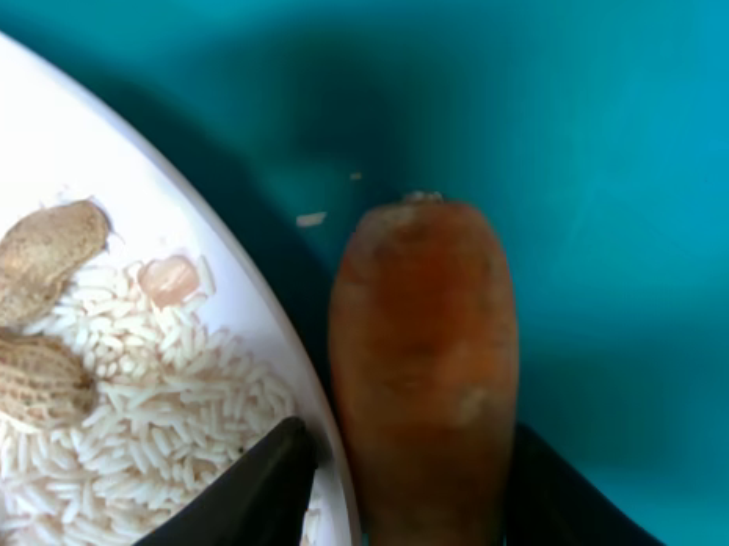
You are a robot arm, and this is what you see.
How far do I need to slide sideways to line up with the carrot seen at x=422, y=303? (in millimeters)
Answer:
3 mm right
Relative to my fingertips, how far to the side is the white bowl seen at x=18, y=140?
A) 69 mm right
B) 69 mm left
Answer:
B
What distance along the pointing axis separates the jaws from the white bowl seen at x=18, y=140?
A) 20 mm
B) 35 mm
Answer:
A
